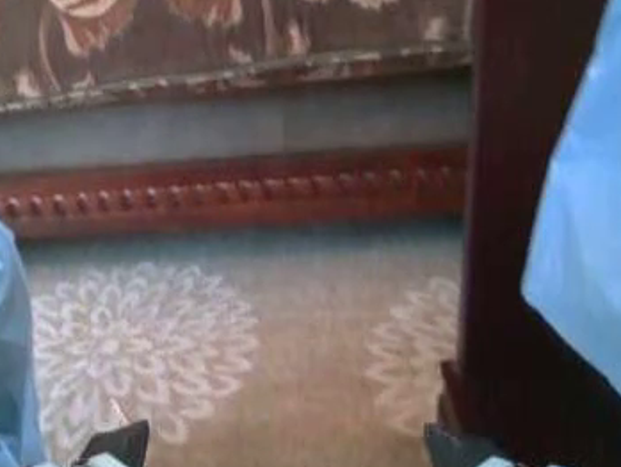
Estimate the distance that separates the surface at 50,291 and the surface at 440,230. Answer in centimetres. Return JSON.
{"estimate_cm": 70.4}
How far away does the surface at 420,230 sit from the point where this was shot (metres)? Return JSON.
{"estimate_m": 1.085}
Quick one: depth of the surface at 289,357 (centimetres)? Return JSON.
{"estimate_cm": 80.9}
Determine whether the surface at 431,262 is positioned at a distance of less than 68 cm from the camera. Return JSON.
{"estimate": false}
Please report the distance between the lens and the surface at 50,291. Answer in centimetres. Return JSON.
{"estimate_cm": 98.8}
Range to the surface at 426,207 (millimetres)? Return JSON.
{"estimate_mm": 952}
